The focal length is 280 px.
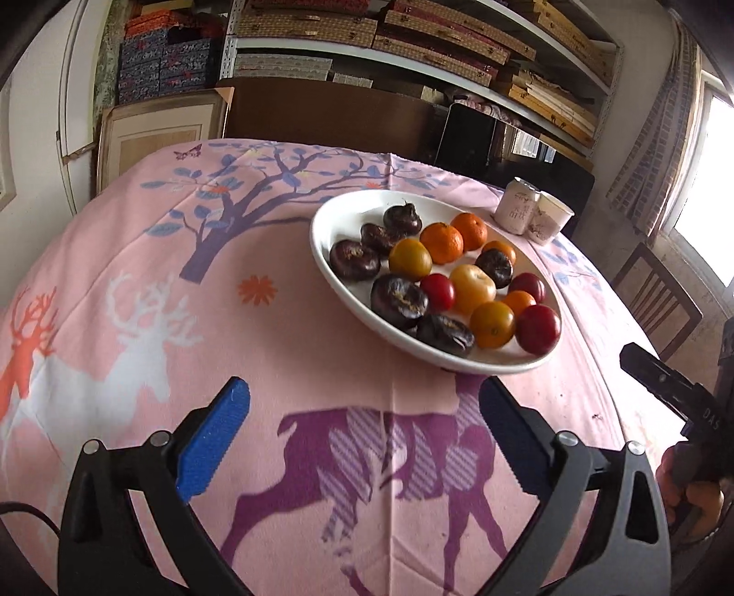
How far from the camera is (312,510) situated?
0.364 feet

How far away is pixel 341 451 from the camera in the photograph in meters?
0.139

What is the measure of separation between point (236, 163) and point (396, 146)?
2.760 ft

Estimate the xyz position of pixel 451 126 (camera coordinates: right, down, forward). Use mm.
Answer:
(345, -690, 917)

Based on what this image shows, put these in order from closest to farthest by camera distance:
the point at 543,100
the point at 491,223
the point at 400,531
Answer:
the point at 400,531 < the point at 491,223 < the point at 543,100

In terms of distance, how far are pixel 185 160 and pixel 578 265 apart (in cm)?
71.4

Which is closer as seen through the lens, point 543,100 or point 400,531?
point 400,531

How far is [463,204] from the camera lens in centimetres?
45.7

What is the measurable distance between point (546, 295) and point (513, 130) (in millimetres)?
1074

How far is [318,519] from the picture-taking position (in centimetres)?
10.8

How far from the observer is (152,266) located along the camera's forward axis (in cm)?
19.3

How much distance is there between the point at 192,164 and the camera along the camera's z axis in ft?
1.186

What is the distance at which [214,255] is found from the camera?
223mm

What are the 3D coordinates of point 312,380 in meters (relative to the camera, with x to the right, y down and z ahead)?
(-0.031, 0.048, 0.167)

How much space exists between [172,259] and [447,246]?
25.4cm

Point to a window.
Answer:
(705, 216)

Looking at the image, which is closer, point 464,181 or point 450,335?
point 450,335

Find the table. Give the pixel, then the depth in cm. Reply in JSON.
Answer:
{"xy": [297, 366], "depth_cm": 17.0}

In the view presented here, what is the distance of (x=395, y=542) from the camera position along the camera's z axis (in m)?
0.105
